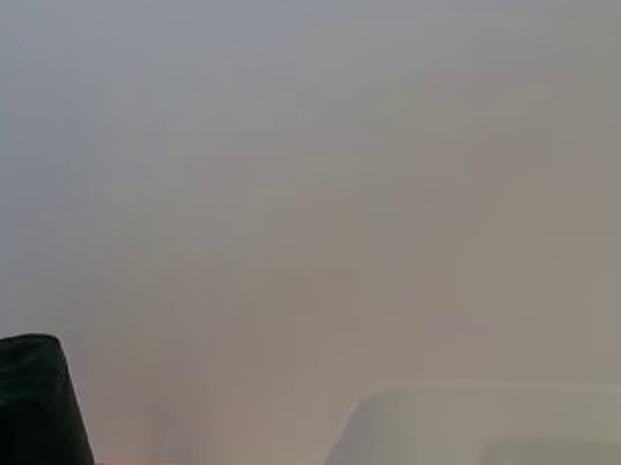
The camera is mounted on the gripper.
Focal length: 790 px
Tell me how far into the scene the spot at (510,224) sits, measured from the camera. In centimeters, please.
Estimated at 41.4 centimeters.
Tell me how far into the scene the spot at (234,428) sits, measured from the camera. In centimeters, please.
Estimated at 50.9 centimeters.
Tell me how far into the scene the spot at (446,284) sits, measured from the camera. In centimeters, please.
Estimated at 43.5 centimeters.
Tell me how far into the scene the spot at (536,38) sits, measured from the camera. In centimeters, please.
Estimated at 38.1 centimeters.
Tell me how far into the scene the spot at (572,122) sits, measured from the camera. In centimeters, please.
Estimated at 38.8 centimeters.
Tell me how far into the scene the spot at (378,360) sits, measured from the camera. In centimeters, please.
Estimated at 46.3 centimeters.
